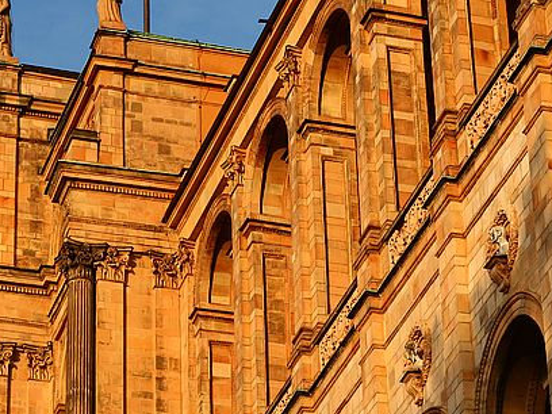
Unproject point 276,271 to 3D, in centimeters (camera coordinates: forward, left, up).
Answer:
(4861, -1, -116)

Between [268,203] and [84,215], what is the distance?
18.8ft

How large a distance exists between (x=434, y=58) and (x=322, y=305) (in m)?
6.18

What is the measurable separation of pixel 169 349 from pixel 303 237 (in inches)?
335

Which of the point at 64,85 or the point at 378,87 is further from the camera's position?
the point at 64,85

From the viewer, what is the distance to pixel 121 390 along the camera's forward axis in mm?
52021

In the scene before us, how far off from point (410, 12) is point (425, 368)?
7.54m

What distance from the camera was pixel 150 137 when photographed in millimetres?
55684

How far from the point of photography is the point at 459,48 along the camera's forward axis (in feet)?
128

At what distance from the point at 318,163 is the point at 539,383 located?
10844mm

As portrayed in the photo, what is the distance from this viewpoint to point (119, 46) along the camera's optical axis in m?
56.3

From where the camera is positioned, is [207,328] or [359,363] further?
[207,328]

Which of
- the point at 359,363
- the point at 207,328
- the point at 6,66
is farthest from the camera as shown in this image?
the point at 6,66

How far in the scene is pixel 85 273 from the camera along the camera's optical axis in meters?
53.3

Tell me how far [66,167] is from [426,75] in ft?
39.5

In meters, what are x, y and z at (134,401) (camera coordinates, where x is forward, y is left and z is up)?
(52.05, 2.73, -3.75)

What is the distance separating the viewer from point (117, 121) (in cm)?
5544

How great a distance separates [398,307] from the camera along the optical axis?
39.8 metres

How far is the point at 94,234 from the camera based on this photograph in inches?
2112

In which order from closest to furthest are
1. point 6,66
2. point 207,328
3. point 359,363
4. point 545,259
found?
1. point 545,259
2. point 359,363
3. point 207,328
4. point 6,66

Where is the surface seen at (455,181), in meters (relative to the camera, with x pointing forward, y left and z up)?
(37.62, -2.49, 0.35)

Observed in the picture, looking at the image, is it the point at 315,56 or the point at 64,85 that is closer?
the point at 315,56

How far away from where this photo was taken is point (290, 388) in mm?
44201
